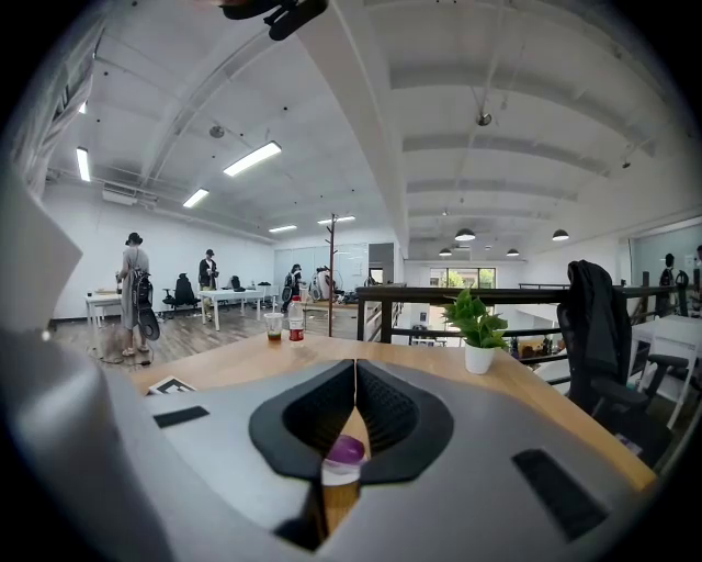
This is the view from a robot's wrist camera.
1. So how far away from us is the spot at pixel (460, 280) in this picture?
216.4 inches
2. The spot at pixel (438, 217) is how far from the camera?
184.1 inches
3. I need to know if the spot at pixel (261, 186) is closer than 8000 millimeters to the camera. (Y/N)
Y
